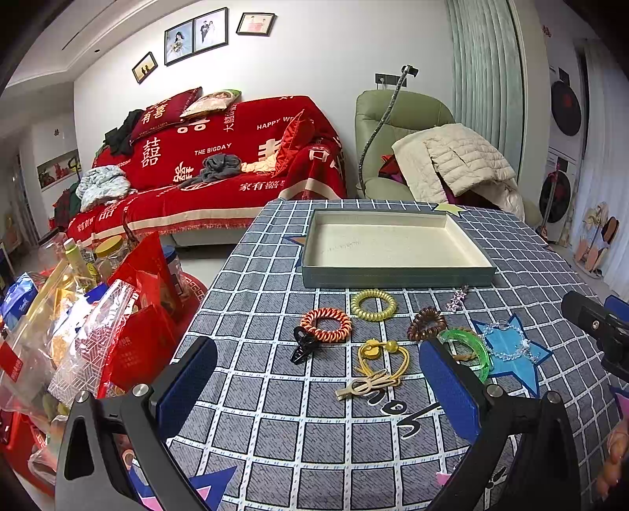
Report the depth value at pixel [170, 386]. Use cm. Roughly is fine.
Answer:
~7 centimetres
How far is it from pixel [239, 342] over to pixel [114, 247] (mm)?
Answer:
~608 millimetres
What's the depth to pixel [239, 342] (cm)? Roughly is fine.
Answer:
~26 centimetres
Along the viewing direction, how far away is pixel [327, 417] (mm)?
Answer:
~183 millimetres
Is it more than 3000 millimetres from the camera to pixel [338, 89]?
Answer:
no
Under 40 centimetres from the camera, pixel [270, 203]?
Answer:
no
